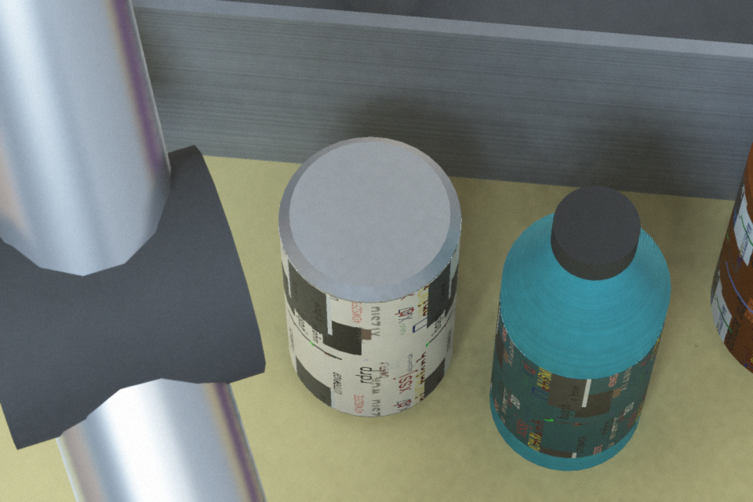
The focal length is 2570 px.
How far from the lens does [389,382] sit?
0.983 metres

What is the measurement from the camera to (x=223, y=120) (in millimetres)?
1038

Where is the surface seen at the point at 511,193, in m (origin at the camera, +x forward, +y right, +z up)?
(1.061, 0.056, 0.024)

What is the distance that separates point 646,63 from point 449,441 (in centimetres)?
17.1

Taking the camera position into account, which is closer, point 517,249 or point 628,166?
point 517,249

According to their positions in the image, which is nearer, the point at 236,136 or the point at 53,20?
the point at 53,20

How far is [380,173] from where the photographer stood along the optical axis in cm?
92.8

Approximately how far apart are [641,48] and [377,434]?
0.189m

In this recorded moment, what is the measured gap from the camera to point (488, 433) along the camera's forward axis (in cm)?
101.7

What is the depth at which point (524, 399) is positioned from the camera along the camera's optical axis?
0.960 meters

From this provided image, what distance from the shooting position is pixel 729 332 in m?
1.013

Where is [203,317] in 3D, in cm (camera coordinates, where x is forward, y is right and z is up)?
(56.4, -3.8, -1.5)

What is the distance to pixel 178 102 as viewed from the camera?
3.369 ft

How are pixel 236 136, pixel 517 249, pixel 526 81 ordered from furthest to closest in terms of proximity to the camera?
pixel 236 136 → pixel 526 81 → pixel 517 249

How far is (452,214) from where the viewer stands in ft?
3.027

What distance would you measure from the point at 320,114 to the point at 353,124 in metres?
0.014

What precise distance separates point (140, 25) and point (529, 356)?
7.74 inches
